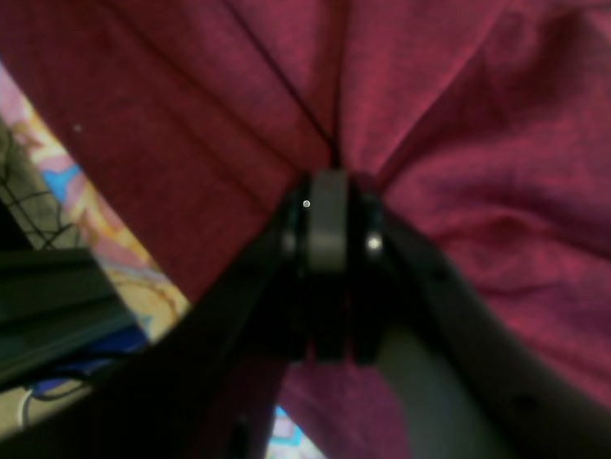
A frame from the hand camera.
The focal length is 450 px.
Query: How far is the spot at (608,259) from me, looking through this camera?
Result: 5.3 inches
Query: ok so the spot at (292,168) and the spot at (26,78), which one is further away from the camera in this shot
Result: the spot at (26,78)
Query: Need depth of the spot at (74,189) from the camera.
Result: 6.5 inches
